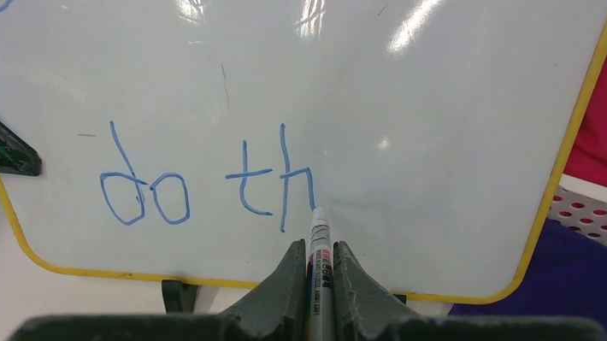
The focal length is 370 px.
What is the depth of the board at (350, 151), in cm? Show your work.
Actual size ~ 31.8 cm
Edges: (38, 151), (568, 151)
Size in the image = 568 - 38 = 530 px
Distance = focal length * actual size / size in the image = 370 * 31.8 / 530 = 22.2 cm
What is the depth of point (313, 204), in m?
0.235
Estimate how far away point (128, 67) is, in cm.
20.2
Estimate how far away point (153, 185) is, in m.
0.236
